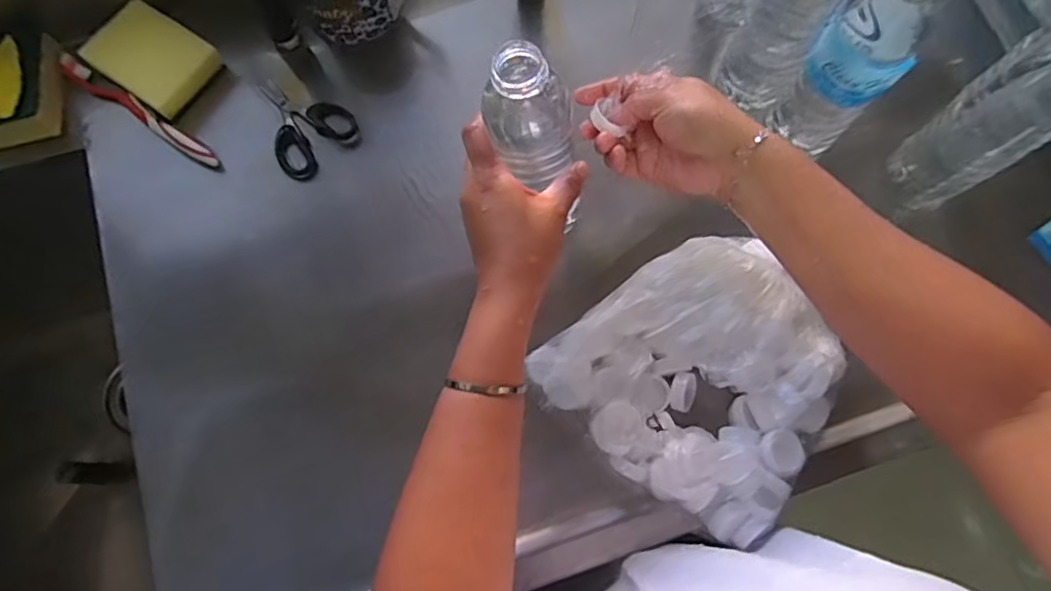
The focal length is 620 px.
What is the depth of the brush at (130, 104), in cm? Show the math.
Edge pixels: (59, 59), (222, 168)
Physical size across the line of sight ≈ 17.9 cm
Size in pixels = √((222 − 59)² + (168 − 59)²) = 196 px
Distance = focal length × physical size / size in pixels = 620 × 17.9 / 196 = 56.6 cm
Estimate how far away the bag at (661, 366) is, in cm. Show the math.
Edge pixels: (596, 304), (771, 527)
Physical size across the line of sight ≈ 22.4 cm
Size in pixels = √((771 − 596)² + (527 − 304)²) = 283 px
Distance = focal length × physical size / size in pixels = 620 × 22.4 / 283 = 49.1 cm
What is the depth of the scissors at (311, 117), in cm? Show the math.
Edge pixels: (256, 84), (359, 140)
Physical size across the line of sight ≈ 10.9 cm
Size in pixels = √((359 − 256)² + (140 − 84)²) = 117 px
Distance = focal length × physical size / size in pixels = 620 × 10.9 / 117 = 57.8 cm
